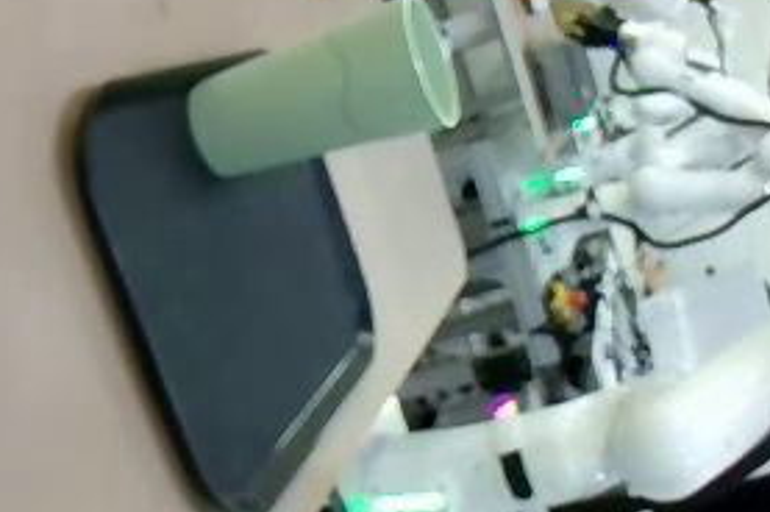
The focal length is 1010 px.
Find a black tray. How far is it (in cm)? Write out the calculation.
Position in the image: (240, 288)
Edges: (159, 72), (307, 453)
Size in the image = sqrt((307 - 159)^2 + (453 - 72)^2) = 409 px
Physical size ≈ 26.5 cm
Depth = focal length * physical size / size in the image = 1010 * 26.5 / 409 = 65.4 cm
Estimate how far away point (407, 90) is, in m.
0.58
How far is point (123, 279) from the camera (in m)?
0.51
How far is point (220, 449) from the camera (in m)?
0.57
